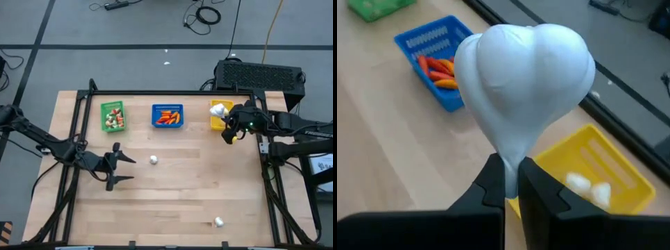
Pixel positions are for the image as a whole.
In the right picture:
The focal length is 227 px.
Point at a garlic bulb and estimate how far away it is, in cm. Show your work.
Position in the image: (524, 77)
Endpoints: (478, 123), (595, 70)
Size in pixels = sqrt((595 - 478)^2 + (123 - 70)^2) = 128 px
True size: about 5.7 cm
Depth = focal length * true size / size in pixels = 227 * 5.7 / 128 = 10.1 cm
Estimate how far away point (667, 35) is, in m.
1.892
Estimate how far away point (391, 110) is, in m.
0.353
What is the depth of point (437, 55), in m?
0.416
